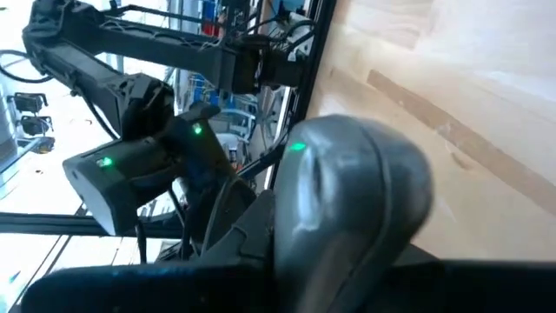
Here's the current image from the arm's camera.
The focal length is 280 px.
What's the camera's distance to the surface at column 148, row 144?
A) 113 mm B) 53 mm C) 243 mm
C
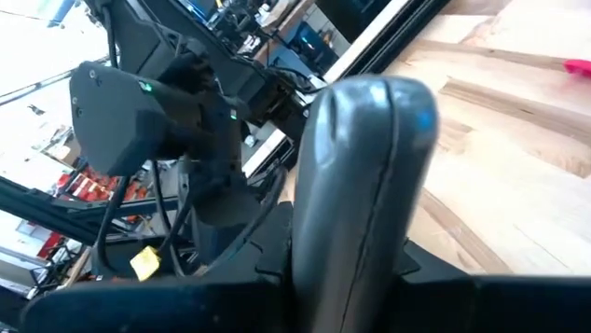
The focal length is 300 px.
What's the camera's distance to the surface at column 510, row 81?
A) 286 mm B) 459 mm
A
